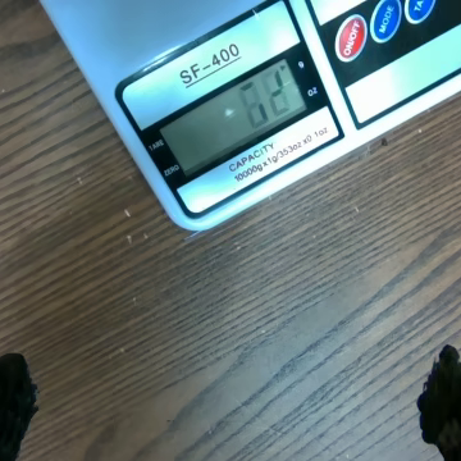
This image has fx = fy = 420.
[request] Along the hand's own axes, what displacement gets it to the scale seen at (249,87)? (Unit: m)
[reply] 0.005 meters right, 0.053 meters up, 0.085 meters forward
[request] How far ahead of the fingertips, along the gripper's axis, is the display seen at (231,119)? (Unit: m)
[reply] ~0.082 meters
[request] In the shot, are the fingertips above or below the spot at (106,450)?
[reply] above
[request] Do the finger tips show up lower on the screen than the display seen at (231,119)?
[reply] yes
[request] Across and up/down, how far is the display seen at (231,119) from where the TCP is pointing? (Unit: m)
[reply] 0.001 meters left, 0.042 meters up
